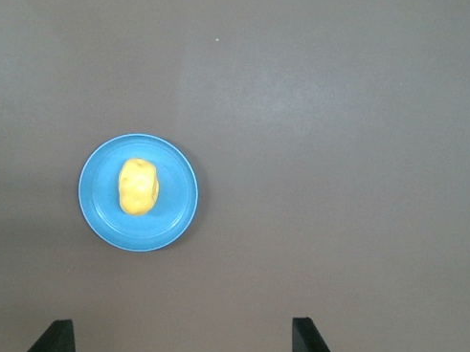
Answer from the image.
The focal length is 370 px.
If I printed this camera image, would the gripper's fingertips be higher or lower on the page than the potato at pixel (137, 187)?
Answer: Lower
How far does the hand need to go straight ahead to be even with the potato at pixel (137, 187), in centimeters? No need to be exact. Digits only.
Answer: 42
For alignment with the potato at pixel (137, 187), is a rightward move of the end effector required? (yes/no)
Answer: No
